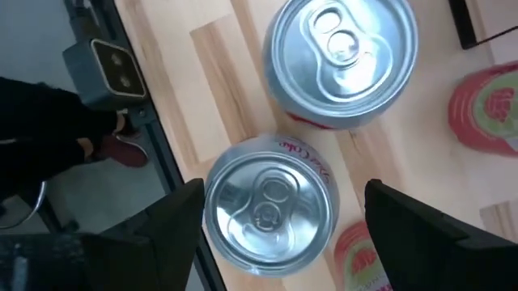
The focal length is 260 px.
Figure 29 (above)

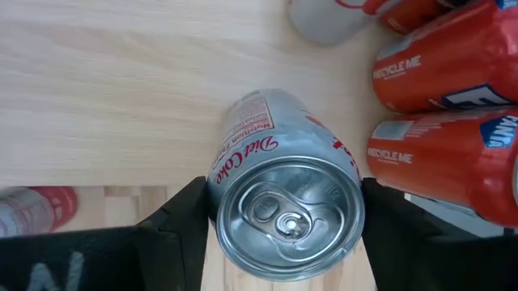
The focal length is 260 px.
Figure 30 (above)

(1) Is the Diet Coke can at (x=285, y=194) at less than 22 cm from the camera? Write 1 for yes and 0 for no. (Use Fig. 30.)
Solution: 1
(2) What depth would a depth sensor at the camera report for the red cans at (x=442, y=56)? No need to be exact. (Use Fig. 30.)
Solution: Roughly 15 cm.
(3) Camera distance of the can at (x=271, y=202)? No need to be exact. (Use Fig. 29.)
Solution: Roughly 11 cm from the viewpoint.
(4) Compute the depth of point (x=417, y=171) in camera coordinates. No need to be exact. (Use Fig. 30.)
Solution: It's about 17 cm away.
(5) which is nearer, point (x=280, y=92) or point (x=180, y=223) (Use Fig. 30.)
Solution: Point (x=180, y=223).
